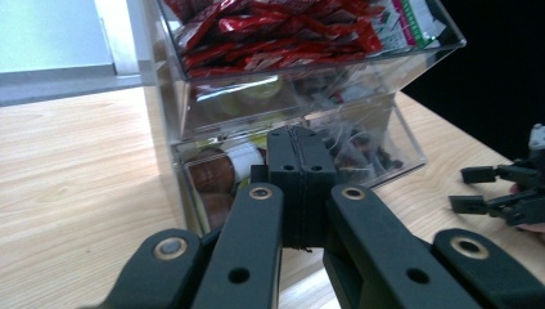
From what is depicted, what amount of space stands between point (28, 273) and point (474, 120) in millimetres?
1686

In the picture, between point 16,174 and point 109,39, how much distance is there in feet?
6.936

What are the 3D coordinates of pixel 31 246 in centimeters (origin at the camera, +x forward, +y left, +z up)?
(26.8, 23.3, -8.9)

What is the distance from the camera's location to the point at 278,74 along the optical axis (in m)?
0.154

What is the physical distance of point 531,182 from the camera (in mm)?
350

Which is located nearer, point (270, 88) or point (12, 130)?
point (270, 88)

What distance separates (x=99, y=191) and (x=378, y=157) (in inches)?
13.04

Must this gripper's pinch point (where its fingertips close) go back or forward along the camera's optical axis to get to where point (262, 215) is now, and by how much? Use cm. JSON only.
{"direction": "back", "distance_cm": 4.4}

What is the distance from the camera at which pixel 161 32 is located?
0.150 meters

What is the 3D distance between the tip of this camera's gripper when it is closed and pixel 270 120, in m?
0.146

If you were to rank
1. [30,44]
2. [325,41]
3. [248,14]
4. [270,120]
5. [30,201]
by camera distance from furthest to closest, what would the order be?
[30,44]
[30,201]
[270,120]
[325,41]
[248,14]

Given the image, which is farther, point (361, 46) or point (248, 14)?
point (361, 46)

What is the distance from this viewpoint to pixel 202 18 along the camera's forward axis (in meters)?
0.129

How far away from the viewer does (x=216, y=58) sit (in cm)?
13.7

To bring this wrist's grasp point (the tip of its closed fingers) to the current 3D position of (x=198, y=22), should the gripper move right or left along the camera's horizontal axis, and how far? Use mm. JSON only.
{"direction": "left", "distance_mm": 44}

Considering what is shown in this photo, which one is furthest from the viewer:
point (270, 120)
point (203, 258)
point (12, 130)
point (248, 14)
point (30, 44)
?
point (30, 44)

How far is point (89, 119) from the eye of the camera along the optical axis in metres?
0.413

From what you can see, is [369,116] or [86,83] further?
[86,83]

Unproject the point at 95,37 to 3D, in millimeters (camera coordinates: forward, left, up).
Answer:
(1547, 989, 652)

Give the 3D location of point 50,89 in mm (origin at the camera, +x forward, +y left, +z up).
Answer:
(1464, 1175, 345)

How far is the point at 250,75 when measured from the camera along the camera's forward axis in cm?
14.6

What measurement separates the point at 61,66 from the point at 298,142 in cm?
189.4

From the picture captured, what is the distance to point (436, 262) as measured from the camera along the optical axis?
0.052 m

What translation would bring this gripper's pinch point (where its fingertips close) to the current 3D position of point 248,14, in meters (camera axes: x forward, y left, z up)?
(0.030, 0.022, 0.073)

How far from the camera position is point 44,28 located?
1392mm

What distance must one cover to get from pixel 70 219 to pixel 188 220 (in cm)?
14.7

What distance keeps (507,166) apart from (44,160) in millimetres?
612
